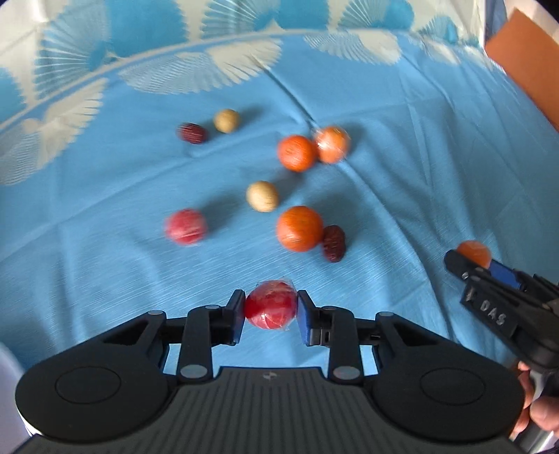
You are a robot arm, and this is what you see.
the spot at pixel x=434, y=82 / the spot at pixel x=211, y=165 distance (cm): 45.4
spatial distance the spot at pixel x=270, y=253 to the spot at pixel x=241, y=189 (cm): 6.7
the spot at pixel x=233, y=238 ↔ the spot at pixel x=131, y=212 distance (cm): 10.3
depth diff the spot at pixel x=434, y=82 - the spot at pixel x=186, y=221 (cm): 17.1
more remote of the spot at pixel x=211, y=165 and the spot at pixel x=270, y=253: spot at pixel x=211, y=165
